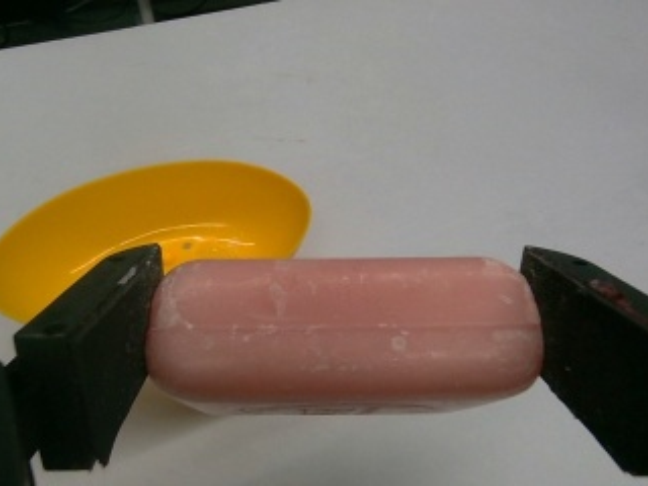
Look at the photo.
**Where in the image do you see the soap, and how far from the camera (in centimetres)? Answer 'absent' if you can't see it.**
(343, 325), 7.9 centimeters

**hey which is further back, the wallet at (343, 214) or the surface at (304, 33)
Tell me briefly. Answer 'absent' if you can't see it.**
absent

